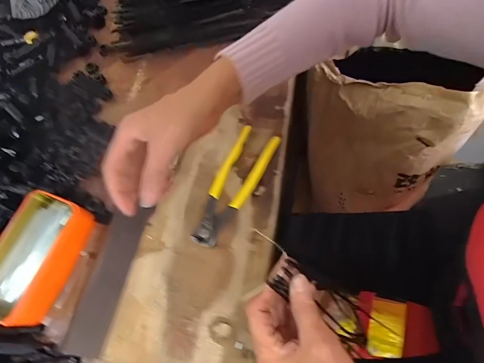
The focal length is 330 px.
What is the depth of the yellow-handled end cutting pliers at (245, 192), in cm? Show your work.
Opposite edges: (272, 136), (209, 246)
Physical size across the view: about 16.0 cm
Apparent size = sqrt((272 - 209)^2 + (246 - 136)^2) = 127 px
Depth = focal length * physical size / apparent size = 330 * 16.0 / 127 = 41.6 cm
